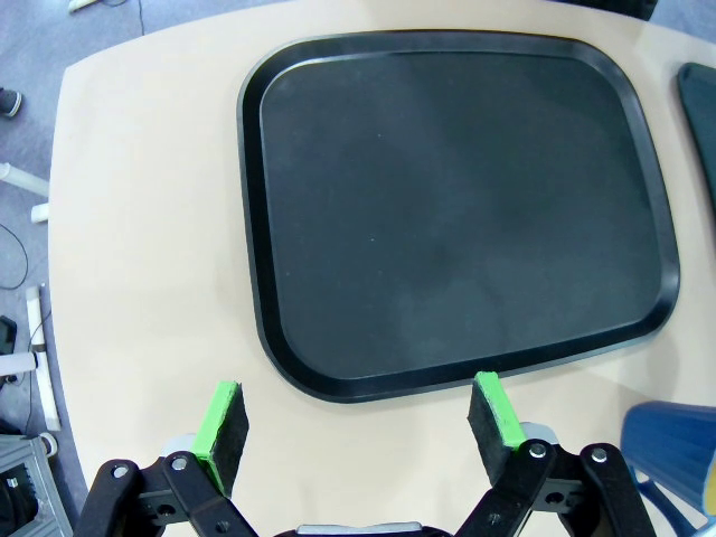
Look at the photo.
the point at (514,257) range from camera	27.5 centimeters
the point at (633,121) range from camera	28.9 centimeters
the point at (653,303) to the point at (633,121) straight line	16.4 centimeters
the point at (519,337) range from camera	27.1 centimeters
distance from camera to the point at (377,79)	28.1 centimeters
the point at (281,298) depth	26.6 centimeters
